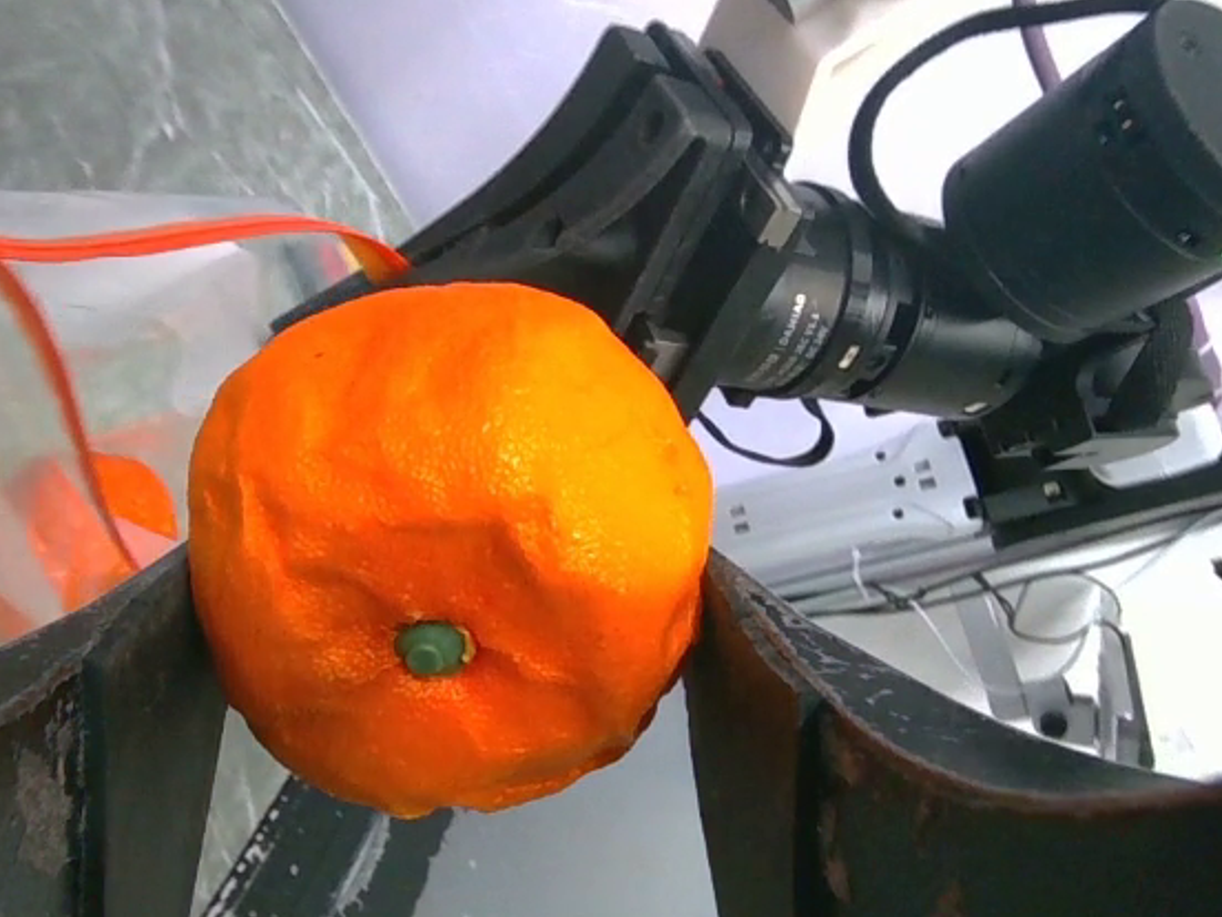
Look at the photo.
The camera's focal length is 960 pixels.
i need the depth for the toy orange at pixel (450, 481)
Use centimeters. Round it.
approximately 10 cm

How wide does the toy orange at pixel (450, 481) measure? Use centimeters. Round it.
approximately 6 cm

